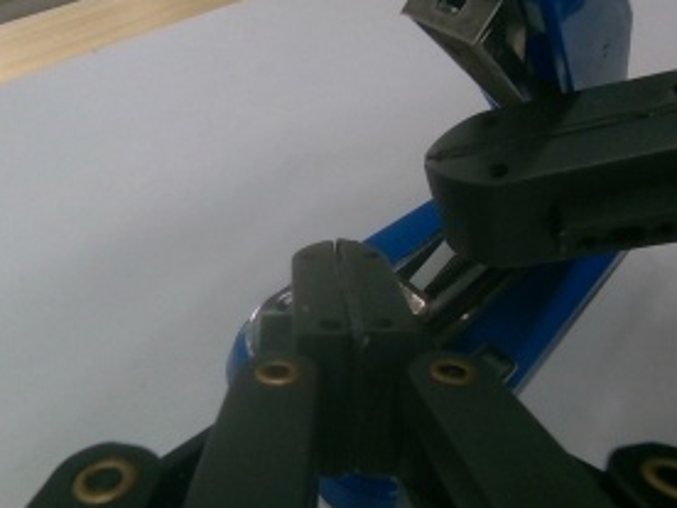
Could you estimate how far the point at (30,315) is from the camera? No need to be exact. 14 centimetres
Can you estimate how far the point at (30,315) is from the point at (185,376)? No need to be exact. 5 centimetres
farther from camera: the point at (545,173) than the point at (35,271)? no
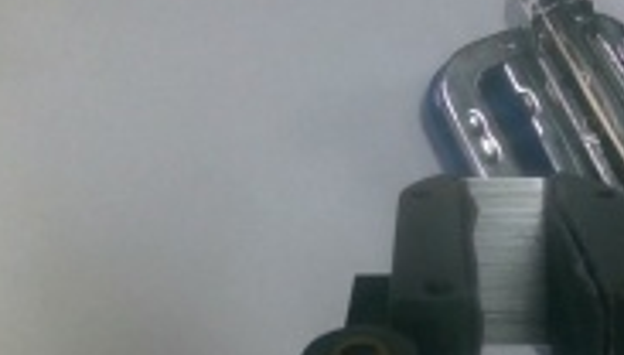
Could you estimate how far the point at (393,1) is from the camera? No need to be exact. 21 centimetres
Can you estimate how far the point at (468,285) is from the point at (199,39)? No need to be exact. 15 centimetres
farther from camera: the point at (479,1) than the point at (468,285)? yes
